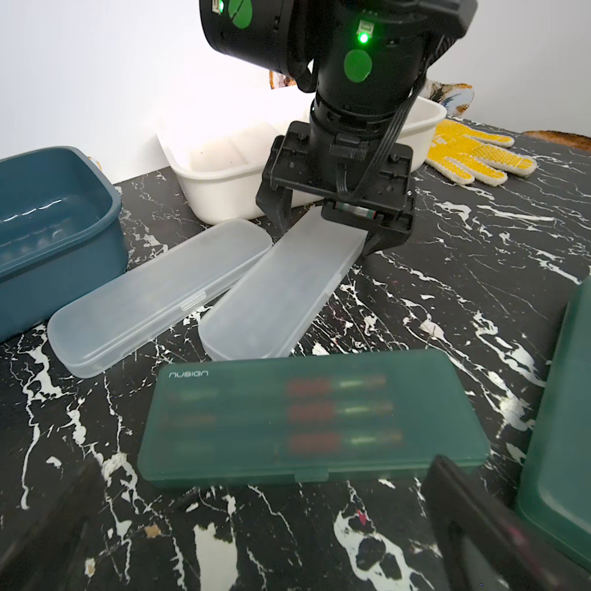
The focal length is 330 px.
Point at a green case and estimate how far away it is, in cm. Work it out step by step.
Position in the image: (329, 417)
Endpoints: (146, 427), (473, 410)
Size in the image = √((473 - 146)² + (427 - 410)²) = 327 px
Actual size ≈ 19.7 cm
Distance from the camera = focal length × actual size / size in the image = 330 × 19.7 / 327 = 19.9 cm
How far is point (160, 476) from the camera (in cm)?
18.7
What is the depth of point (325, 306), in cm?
29.4
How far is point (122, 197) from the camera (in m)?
0.471
